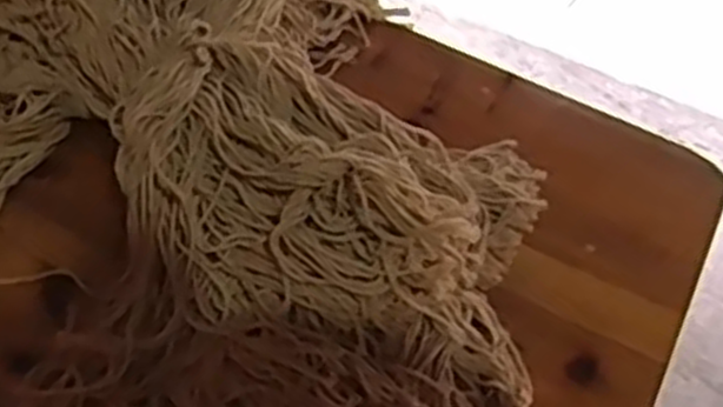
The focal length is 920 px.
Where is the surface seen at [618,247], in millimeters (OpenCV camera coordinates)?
(140, 24, 522)

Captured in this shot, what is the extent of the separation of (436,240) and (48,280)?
0.197m

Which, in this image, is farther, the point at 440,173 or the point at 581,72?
the point at 581,72

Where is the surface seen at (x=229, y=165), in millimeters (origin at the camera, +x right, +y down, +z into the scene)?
(-64, -19, 437)

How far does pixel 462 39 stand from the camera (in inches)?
66.86

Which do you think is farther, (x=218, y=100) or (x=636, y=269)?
(x=636, y=269)

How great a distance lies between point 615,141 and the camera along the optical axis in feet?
1.906

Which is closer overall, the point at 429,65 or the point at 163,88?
the point at 163,88

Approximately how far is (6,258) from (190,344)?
0.115 meters

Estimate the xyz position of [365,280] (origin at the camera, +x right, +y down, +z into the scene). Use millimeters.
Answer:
(1, 34, 415)

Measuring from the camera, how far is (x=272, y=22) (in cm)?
52.0

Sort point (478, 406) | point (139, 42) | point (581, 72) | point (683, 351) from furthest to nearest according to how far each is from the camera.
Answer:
1. point (581, 72)
2. point (683, 351)
3. point (139, 42)
4. point (478, 406)

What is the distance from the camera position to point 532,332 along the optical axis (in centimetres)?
48.5

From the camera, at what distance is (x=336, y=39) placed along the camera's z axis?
1.947ft

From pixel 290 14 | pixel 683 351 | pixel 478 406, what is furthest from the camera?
pixel 683 351

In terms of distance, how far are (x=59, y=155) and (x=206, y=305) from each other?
14.4cm

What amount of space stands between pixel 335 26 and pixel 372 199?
0.210 meters

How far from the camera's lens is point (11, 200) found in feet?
1.580

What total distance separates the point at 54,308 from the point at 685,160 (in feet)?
1.258

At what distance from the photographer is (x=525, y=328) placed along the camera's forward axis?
19.07 inches

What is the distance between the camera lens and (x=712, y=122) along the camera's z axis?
5.322 feet

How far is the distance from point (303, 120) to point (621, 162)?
0.207m

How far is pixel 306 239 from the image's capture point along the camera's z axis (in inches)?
16.45
